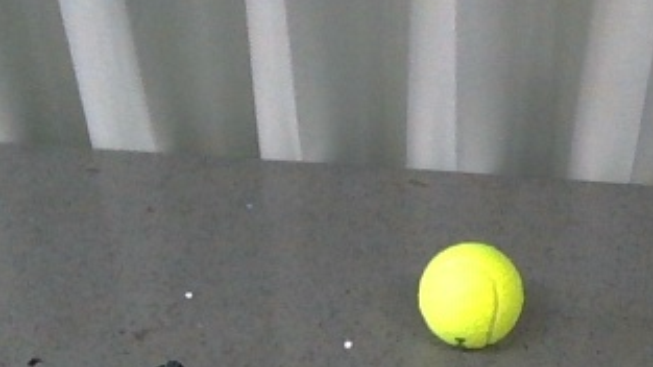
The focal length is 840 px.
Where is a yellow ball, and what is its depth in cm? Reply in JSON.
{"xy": [472, 295], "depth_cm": 51.5}
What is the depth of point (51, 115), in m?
0.798
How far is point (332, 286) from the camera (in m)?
0.594
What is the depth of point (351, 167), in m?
0.749
